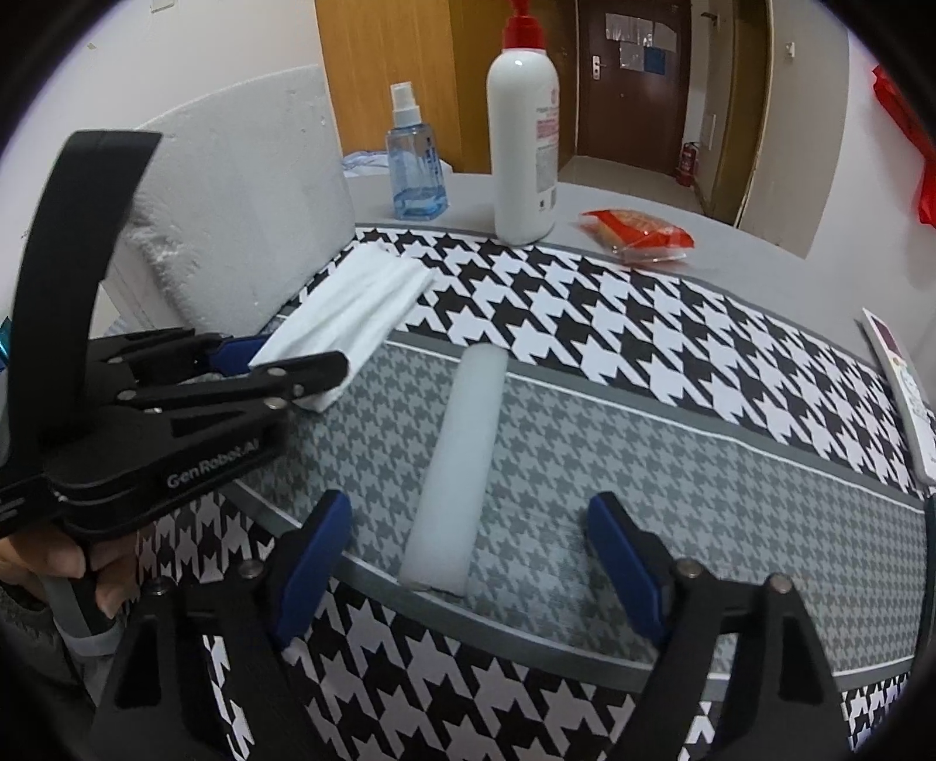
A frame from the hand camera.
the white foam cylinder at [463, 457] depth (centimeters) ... 13.1
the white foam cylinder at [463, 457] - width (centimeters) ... 2.2
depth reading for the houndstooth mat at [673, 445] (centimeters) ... 13.7
